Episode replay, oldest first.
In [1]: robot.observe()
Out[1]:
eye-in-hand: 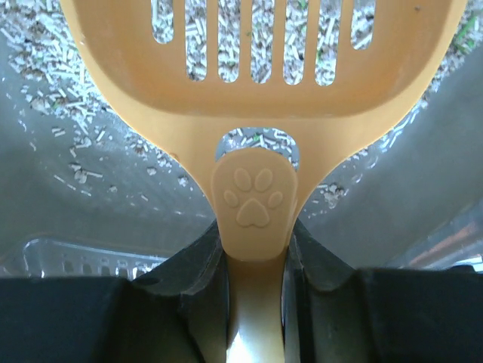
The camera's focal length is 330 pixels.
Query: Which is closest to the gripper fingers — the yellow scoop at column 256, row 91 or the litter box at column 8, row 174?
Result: The yellow scoop.
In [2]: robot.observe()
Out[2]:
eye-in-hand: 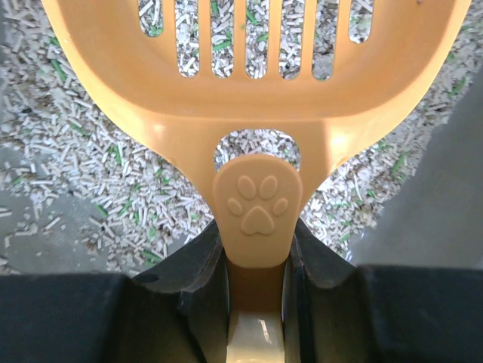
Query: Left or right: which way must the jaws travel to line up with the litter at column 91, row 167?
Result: Left.
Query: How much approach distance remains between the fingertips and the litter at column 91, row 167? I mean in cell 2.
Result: Around 0.029 m.
